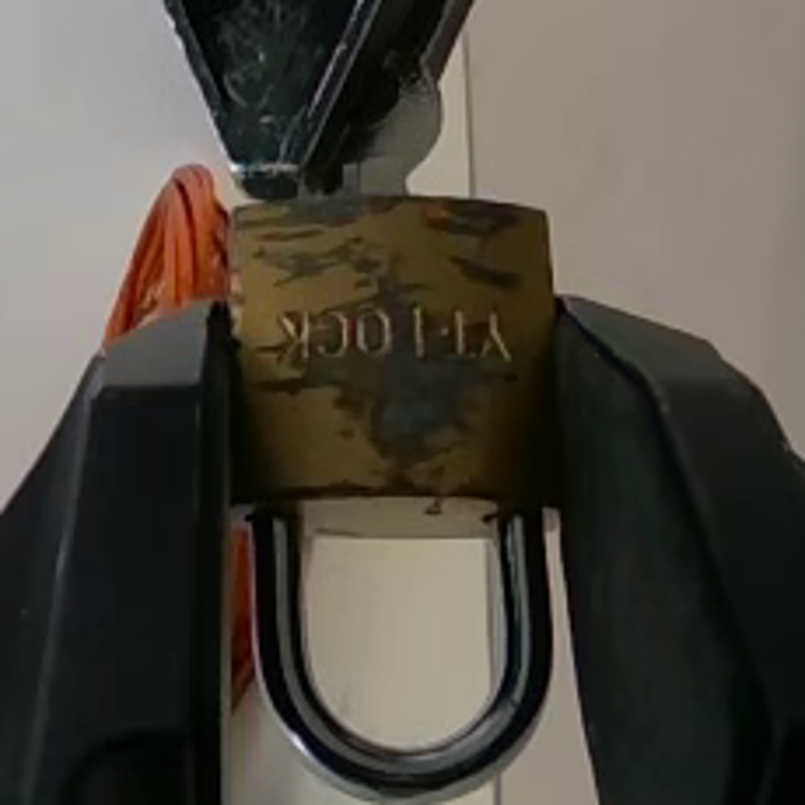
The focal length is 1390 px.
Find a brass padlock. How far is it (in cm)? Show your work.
Pixel: (397, 348)
Edges: (238, 348), (550, 354)
Apparent size = sqrt((550 - 238)**2 + (354 - 348)**2) = 312 px
Physical size ~ 2.1 cm
Distance from the camera = focal length * physical size / apparent size = 1390 * 2.1 / 312 = 9.4 cm
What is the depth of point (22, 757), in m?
0.06
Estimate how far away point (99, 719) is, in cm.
6.1
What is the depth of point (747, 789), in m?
0.06
